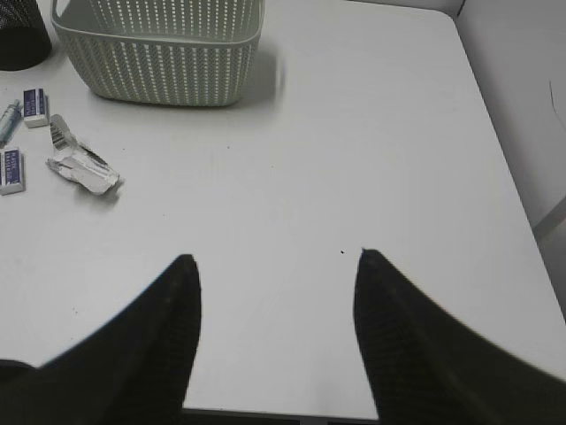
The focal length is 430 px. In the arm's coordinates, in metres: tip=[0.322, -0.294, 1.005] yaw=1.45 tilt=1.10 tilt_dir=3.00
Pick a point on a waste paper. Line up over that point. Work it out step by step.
Waste paper: pixel (82, 163)
Going straight down, the gripper lands: below the image
Gap right in the image ≈ -0.173 m
Gap up in the image ≈ 0.232 m
Image right, in the arm's axes = (cos(yaw), sin(yaw)) = (cos(1.45), sin(1.45)) = (0.121, 0.993)
Image up, in the arm's axes = (-sin(yaw), cos(yaw)) = (-0.993, 0.121)
Move = gap right * image right + gap up * image up = -0.173 * (0.121, 0.993) + 0.232 * (-0.993, 0.121) = (-0.251, -0.144) m
Target = tip + move = (0.322, -0.294) + (-0.251, -0.144) = (0.071, -0.438) m
Distance to move = sqrt((-0.251)^2 + (-0.144)^2) = 0.289 m
Lined up before moving (within 0.02 m)? 0.289 >= 0.02, so no
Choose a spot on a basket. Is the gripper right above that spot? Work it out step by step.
Basket: pixel (160, 49)
Going straight down, the gripper lands: below the image
Gap right in the image ≈ -0.100 m
Gap up in the image ≈ 0.311 m
Image right, in the arm's axes = (cos(yaw), sin(yaw)) = (cos(1.45), sin(1.45)) = (0.121, 0.993)
Image up, in the arm's axes = (-sin(yaw), cos(yaw)) = (-0.993, 0.121)
Move = gap right * image right + gap up * image up = -0.100 * (0.121, 0.993) + 0.311 * (-0.993, 0.121) = (-0.321, -0.062) m
Target = tip + move = (0.322, -0.294) + (-0.321, -0.062) = (0.001, -0.356) m
Distance to move = sqrt((-0.321)^2 + (-0.062)^2) = 0.327 m
Lined up (within 0.02 m)? 0.327 >= 0.02, so no
